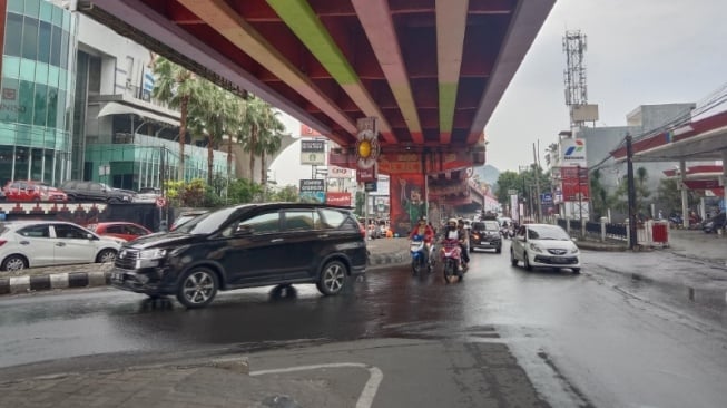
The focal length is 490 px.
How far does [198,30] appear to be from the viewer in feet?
38.2

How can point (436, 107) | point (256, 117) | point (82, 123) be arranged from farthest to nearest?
point (82, 123) → point (256, 117) → point (436, 107)

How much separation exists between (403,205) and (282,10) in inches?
963

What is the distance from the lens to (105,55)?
49781mm

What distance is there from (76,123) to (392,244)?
38602 mm

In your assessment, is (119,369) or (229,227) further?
(229,227)

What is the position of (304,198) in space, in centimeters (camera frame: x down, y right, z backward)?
(-54, -638, -5331)

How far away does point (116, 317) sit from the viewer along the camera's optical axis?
7695 mm

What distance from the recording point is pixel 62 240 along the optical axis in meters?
14.5

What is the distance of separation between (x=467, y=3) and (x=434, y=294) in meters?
5.85

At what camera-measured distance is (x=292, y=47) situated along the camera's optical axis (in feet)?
43.4

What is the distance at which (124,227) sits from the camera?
734 inches

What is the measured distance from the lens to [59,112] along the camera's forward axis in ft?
128

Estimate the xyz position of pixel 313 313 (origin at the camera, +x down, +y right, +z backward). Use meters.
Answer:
(1.82, -0.83, -8.16)

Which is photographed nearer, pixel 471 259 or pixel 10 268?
pixel 10 268

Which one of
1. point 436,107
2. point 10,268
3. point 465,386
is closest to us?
point 465,386

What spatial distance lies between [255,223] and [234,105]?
2596cm

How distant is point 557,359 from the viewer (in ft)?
18.1

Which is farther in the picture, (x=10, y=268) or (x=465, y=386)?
(x=10, y=268)

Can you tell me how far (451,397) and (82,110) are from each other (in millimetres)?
53648

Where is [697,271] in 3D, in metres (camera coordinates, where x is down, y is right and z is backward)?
(2.18, 10.81, -15.95)

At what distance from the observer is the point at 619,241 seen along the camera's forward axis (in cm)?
2969

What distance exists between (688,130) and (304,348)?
2884cm
